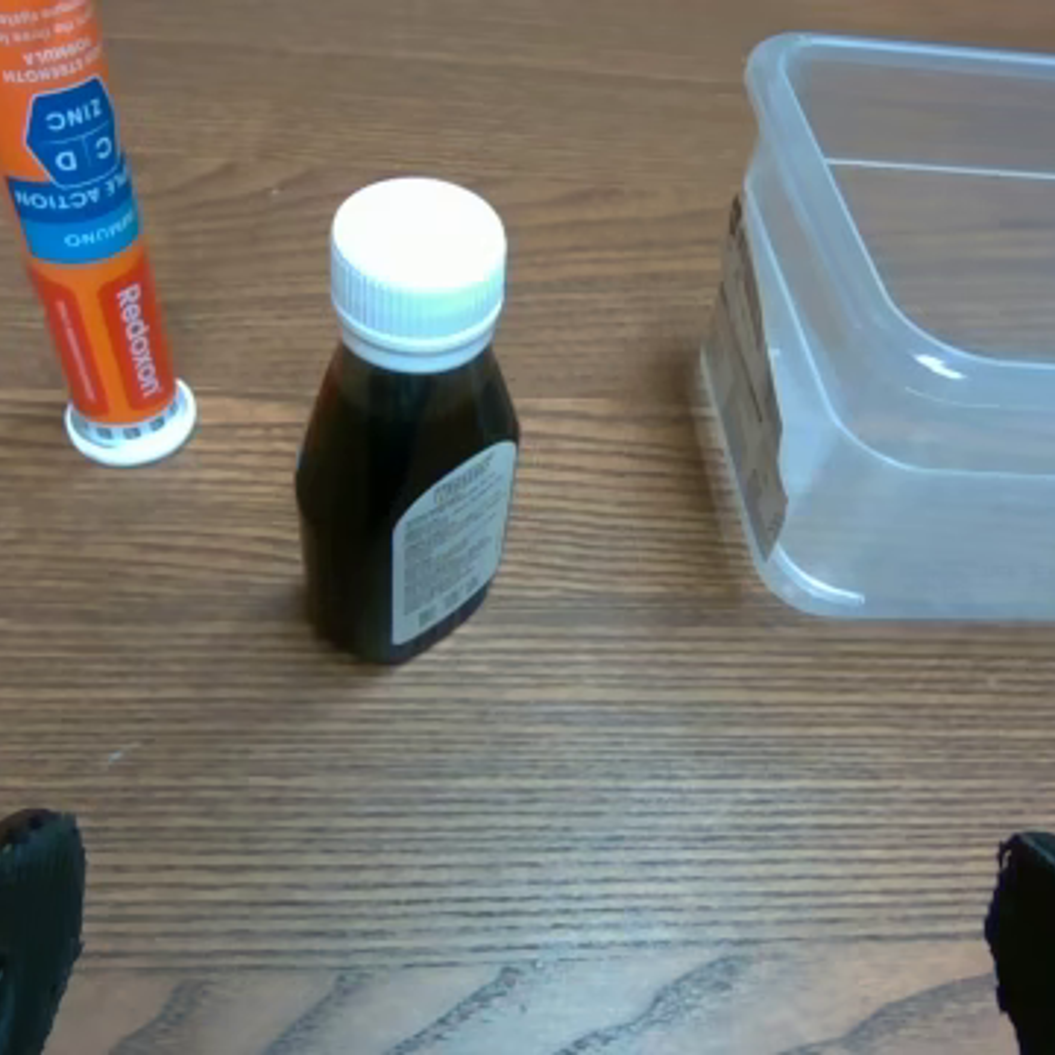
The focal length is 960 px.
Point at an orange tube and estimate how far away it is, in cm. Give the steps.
Pixel: (77, 221)
Edge pixels: (23, 238), (136, 205)
Size in the image = sqrt((136 - 23)**2 + (238 - 205)**2) = 118 px
Actual size ~ 2.5 cm
Depth = focal length * actual size / size in the image = 960 * 2.5 / 118 = 20.3 cm
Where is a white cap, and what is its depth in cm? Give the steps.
Pixel: (420, 271)
Edge pixels: (419, 180), (419, 370)
Size in the image = 370 - 180 = 190 px
Actual size ~ 3.3 cm
Depth = focal length * actual size / size in the image = 960 * 3.3 / 190 = 16.7 cm
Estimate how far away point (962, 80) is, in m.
0.256
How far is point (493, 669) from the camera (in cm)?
23.5
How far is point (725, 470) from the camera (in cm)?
28.6
